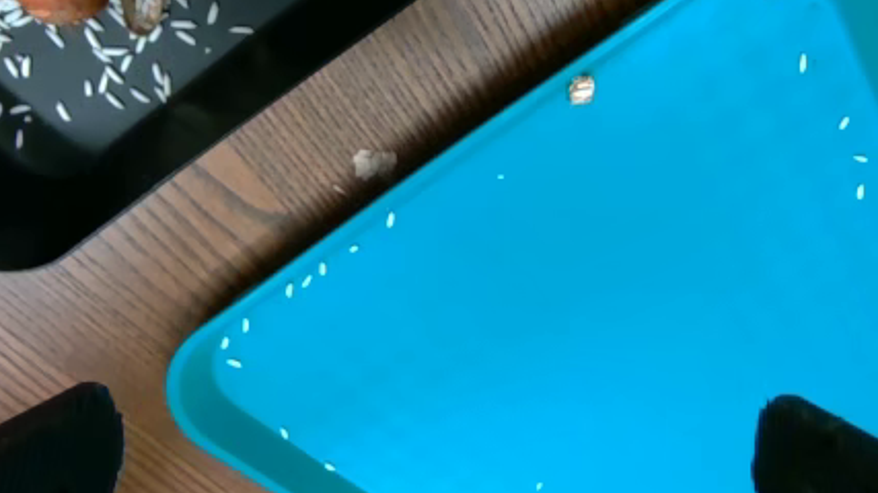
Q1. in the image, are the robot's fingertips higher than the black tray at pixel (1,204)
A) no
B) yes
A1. A

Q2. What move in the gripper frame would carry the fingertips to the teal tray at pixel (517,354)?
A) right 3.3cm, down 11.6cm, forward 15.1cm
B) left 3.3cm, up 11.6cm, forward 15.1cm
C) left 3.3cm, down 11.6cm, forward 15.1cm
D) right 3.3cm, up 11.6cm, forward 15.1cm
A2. A

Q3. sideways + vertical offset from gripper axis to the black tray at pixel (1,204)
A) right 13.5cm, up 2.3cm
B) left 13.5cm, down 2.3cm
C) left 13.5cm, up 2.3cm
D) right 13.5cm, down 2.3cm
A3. B

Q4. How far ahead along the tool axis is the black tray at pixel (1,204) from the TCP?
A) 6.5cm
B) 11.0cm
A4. B

